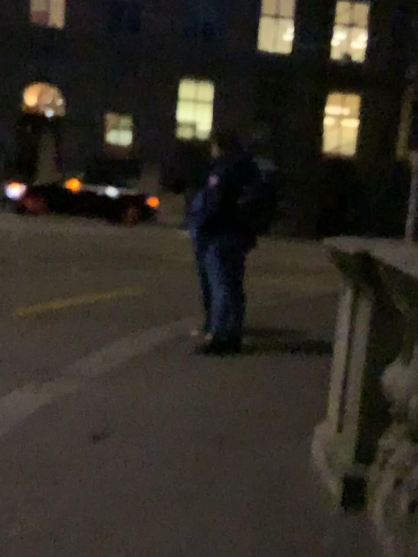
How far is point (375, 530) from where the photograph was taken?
3.56 meters

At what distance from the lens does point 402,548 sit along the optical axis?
3169 mm

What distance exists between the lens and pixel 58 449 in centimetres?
451

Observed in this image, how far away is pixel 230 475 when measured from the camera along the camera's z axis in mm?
4238
